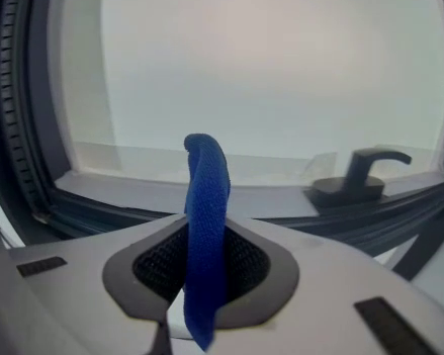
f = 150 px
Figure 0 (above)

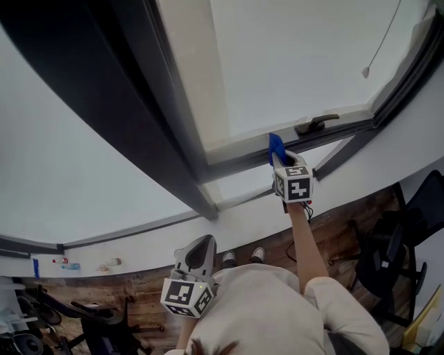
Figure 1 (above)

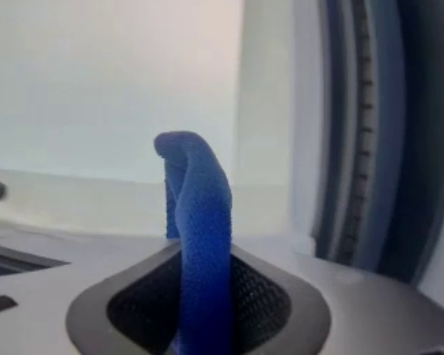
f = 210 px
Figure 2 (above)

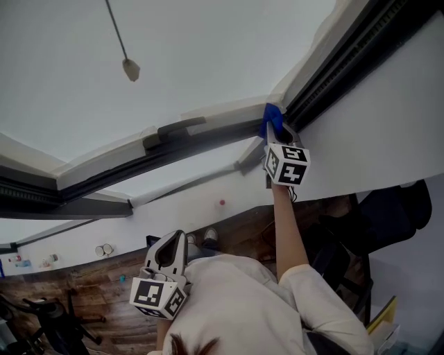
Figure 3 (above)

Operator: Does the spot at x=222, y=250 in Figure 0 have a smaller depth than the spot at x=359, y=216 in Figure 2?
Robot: Yes.
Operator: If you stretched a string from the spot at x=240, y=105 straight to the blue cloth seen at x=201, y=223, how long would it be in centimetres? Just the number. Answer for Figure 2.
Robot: 11.0
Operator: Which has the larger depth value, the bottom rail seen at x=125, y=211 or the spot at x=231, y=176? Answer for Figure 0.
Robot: spot at x=231, y=176
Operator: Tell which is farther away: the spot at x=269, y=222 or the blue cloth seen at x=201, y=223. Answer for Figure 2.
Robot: spot at x=269, y=222
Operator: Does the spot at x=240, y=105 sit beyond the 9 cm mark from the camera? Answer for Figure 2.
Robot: Yes.
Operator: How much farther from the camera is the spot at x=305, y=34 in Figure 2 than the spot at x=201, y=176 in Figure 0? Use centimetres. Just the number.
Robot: 3.9
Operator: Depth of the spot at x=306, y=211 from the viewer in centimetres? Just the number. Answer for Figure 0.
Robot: 15.7
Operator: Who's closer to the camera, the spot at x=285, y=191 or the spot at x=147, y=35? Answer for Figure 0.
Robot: spot at x=147, y=35
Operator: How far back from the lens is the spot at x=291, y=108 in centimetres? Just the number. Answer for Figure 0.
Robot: 14.5
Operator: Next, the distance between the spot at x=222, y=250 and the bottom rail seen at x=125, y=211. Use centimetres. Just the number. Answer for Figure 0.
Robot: 11.1
